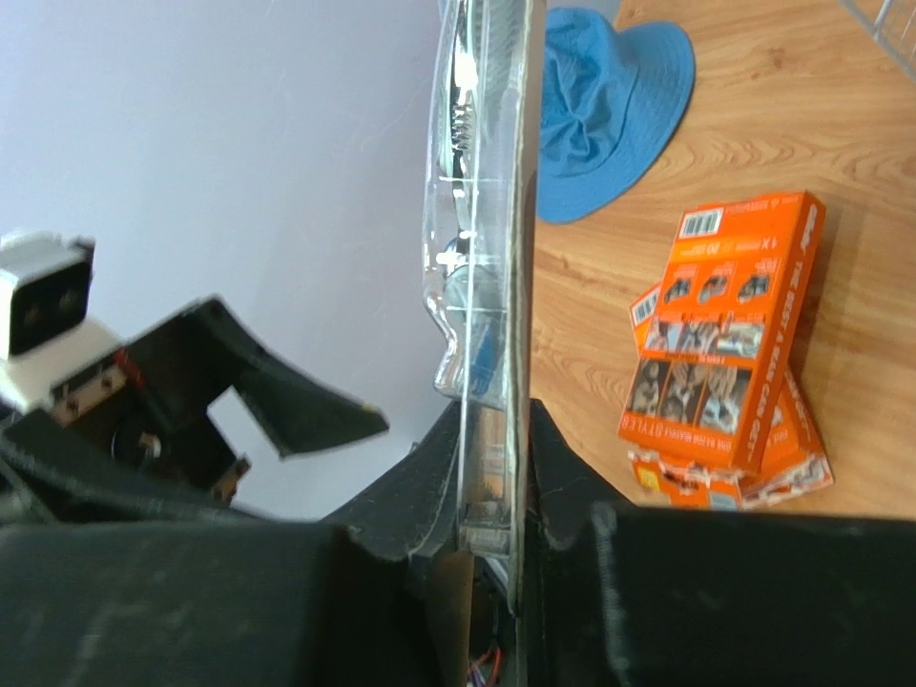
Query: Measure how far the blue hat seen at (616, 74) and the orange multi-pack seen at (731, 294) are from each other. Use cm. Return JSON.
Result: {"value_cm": 28.4}
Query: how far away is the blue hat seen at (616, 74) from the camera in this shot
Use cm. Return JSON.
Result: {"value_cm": 56.9}
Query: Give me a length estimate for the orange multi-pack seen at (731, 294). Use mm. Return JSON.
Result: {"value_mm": 178}
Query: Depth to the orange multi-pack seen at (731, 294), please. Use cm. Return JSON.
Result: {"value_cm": 39.0}
